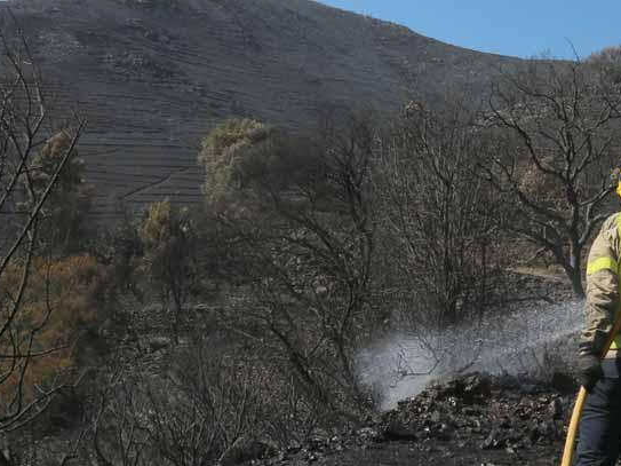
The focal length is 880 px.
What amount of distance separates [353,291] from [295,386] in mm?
2689

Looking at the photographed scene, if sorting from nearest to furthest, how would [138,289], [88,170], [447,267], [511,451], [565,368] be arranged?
1. [511,451]
2. [565,368]
3. [447,267]
4. [138,289]
5. [88,170]

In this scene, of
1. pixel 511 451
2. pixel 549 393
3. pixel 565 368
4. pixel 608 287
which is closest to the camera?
pixel 608 287

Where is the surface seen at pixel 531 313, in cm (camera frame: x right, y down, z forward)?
(389, 141, 1516)

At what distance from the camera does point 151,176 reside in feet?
181

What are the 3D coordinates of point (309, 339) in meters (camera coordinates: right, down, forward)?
(0.00, 2.03, 16.93)

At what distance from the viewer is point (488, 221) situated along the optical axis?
1394cm

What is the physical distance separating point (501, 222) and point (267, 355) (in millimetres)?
5037

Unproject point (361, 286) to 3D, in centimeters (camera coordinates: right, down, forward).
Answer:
(95, 98, 1609)

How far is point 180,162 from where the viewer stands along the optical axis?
195ft

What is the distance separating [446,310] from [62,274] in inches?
859

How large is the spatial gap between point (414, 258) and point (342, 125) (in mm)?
33623

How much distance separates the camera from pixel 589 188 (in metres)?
22.7

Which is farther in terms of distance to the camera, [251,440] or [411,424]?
[251,440]

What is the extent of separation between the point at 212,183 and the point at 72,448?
33716mm

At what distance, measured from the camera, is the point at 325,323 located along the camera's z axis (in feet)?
52.6

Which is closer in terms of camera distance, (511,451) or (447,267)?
(511,451)

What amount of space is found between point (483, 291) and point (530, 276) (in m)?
6.26

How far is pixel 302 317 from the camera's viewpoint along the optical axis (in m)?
18.2

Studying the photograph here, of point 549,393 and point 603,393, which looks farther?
point 549,393

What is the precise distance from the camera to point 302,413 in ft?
46.5

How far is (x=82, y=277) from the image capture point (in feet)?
119

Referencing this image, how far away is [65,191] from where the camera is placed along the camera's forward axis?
37.5m
